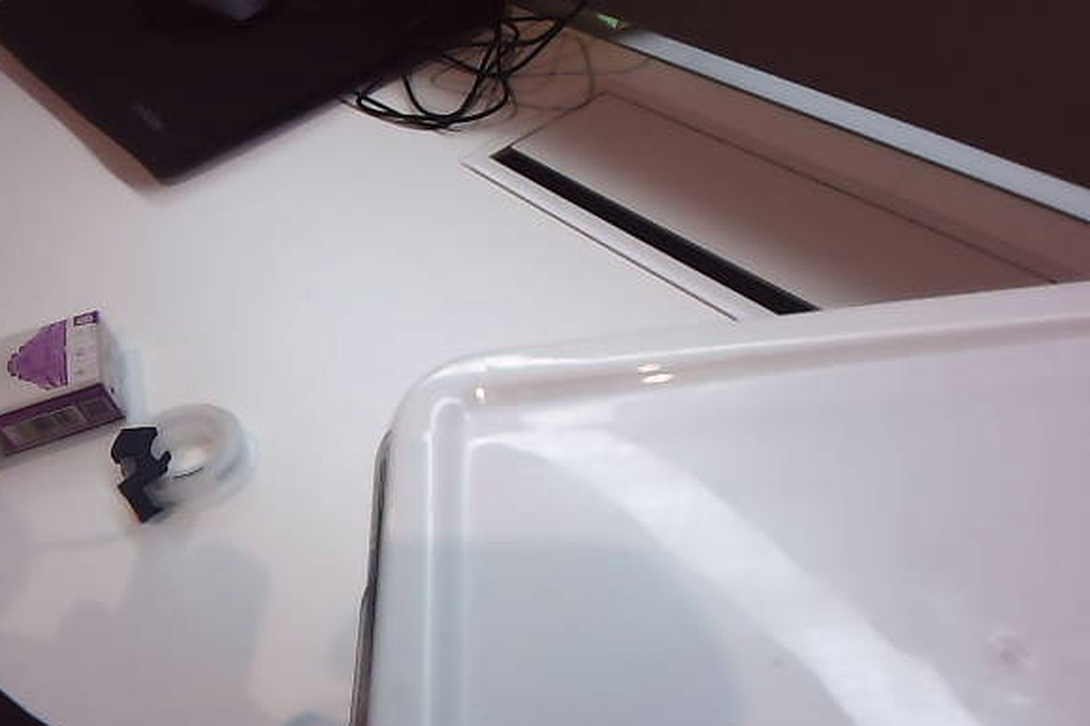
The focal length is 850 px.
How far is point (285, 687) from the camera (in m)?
0.293
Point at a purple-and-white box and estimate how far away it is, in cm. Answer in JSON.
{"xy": [38, 386], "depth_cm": 36.9}
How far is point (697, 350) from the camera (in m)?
0.168
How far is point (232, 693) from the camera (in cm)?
29.5
